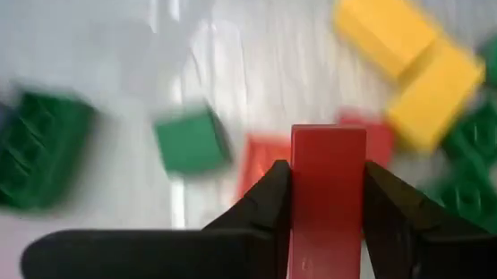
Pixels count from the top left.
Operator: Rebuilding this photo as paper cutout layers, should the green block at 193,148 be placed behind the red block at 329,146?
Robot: yes
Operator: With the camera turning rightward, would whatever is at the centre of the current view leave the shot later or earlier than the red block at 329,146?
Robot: earlier
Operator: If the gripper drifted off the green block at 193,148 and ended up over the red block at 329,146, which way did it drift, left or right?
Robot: right
